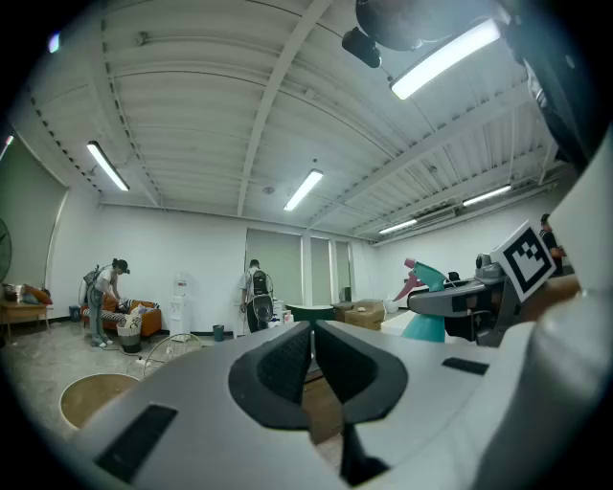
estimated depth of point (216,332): 2.19m
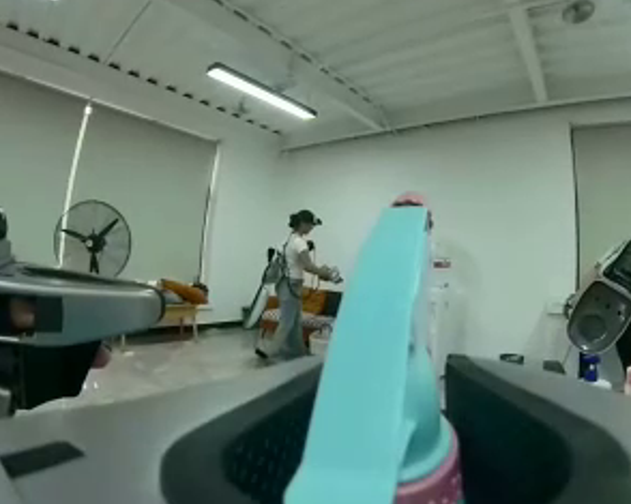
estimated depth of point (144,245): 3.92m
